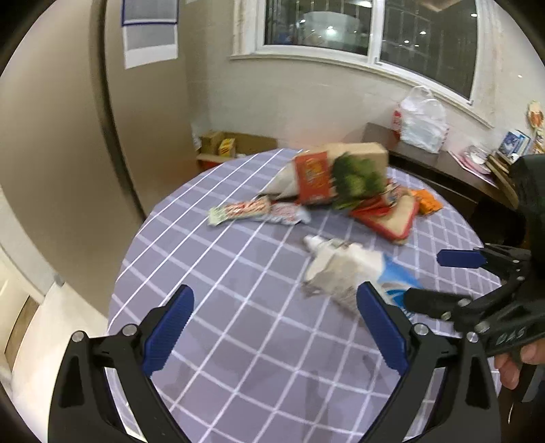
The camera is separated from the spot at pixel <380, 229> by 23 cm.
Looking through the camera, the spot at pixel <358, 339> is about 15 cm away.
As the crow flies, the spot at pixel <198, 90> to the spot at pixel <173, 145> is 62 cm.
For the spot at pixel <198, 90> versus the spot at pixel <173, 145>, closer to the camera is the spot at pixel <173, 145>.
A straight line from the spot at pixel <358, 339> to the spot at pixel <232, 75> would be 137 cm long.
